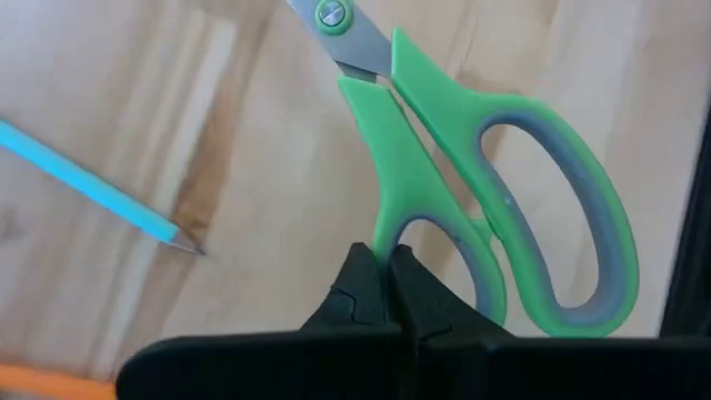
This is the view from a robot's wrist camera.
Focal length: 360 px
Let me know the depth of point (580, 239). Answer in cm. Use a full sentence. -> Point (580, 239) appears at a camera distance of 18.7 cm.
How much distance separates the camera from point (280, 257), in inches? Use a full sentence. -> The depth of point (280, 257) is 6.3 in.
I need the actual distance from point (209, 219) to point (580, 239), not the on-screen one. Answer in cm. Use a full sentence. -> Taking depth into account, point (209, 219) and point (580, 239) are 18.4 cm apart.
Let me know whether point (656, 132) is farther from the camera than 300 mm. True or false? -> false
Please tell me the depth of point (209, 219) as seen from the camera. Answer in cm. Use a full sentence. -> The z-distance from the camera to point (209, 219) is 15.6 cm.
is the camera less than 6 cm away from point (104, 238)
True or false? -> false
